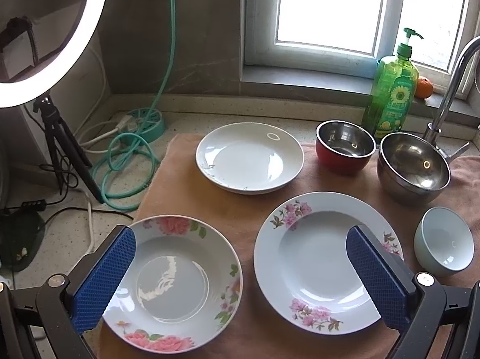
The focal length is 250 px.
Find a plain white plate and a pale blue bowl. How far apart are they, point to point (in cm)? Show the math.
Plain white plate: pixel (249, 157), depth ≈ 45.1 cm
Pale blue bowl: pixel (444, 244), depth ≈ 27.5 cm
Offset in the image plane ≈ 32.8 cm
Depth offset = 45.1 - 27.5 = 17.6 cm
Total distance = sqrt(offset in the image plane^2 + depth offset^2) = sqrt(32.8^2 + 17.6^2) = 37.2 cm
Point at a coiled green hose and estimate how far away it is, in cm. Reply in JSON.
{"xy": [123, 164], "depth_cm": 47.1}
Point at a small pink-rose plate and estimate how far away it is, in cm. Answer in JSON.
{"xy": [172, 284], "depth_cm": 27.1}
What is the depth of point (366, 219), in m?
0.321
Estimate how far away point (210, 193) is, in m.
0.385
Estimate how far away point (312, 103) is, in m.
0.586
